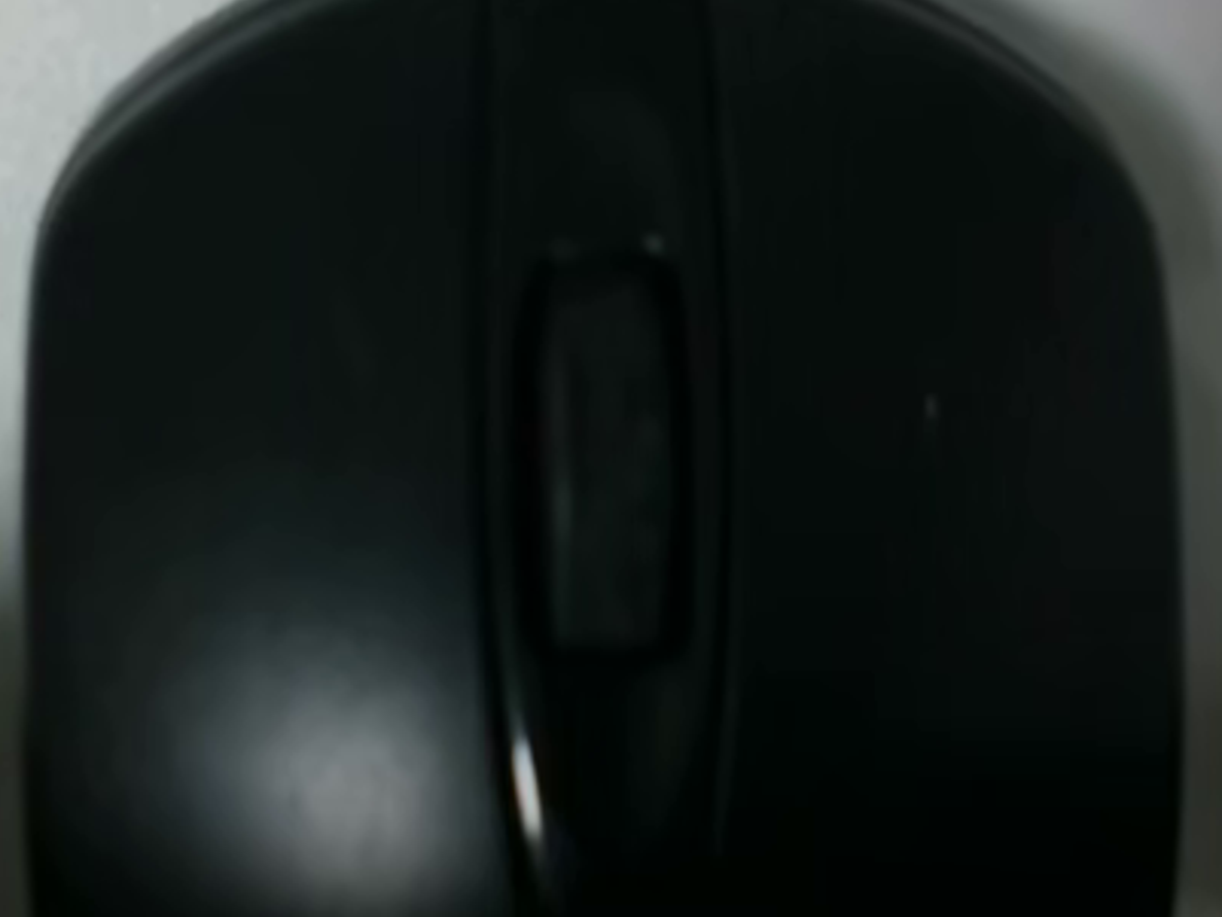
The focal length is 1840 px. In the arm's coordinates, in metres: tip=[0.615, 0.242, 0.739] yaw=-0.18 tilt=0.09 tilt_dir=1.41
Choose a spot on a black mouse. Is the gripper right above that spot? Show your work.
Black mouse: pixel (601, 437)
Spot straight below the gripper: (551, 829)
Offset right in the picture ≈ 0.003 m
Offset up in the picture ≈ 0.035 m
Picture right, in the arm's axes = (cos(yaw), sin(yaw)) = (cos(-0.18), sin(-0.18)) = (0.984, -0.179)
Picture up, in the arm's axes = (-sin(yaw), cos(yaw)) = (0.179, 0.984)
Move = offset right × picture right + offset up × picture up = 0.003 × (0.984, -0.179) + 0.035 × (0.179, 0.984) = (0.009, 0.034) m
Target = tip + move = (0.615, 0.242) + (0.009, 0.034) = (0.624, 0.276) m
Distance to move = √(0.009² + 0.034²) = 0.035 m
Lined up (within 0.02 m)? 0.035 ≥ 0.02, so no
